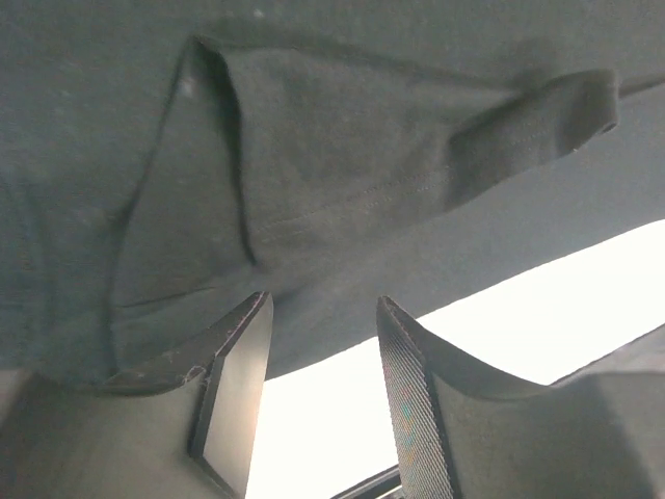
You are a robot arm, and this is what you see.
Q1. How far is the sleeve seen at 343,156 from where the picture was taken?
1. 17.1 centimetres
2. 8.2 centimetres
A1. 1.

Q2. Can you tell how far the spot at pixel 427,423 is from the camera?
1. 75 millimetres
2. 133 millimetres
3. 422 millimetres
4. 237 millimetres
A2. 1.

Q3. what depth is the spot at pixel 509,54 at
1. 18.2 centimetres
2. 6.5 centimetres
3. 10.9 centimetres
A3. 1.

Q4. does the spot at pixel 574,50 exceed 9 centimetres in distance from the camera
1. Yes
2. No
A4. 1.

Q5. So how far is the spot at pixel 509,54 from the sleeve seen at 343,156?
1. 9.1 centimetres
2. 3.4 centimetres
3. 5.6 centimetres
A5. 1.

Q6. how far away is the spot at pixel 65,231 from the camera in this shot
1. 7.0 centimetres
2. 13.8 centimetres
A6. 2.

